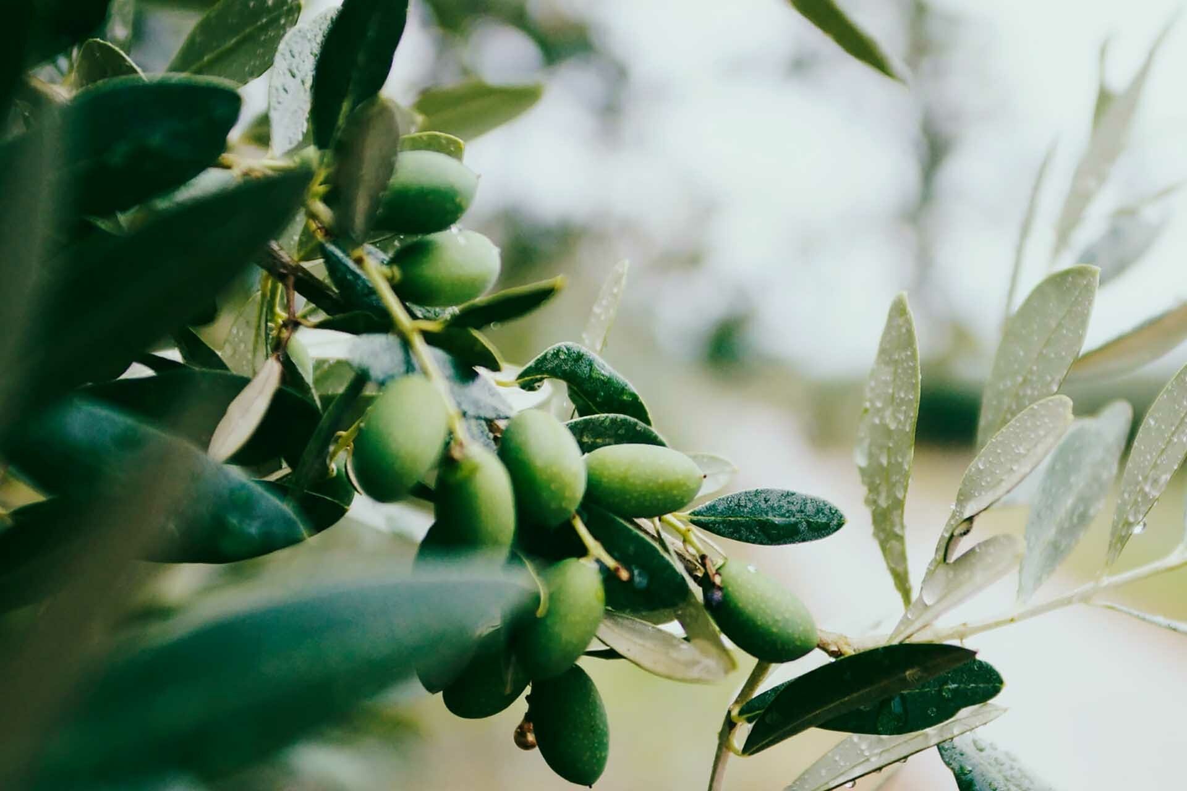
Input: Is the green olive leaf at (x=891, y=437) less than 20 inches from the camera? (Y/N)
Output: Y
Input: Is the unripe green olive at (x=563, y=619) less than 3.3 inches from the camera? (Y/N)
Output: N
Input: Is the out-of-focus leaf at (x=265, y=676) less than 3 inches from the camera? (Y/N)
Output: N
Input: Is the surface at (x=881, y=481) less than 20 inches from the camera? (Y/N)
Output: Y
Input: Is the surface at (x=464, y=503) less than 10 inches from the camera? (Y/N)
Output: Y
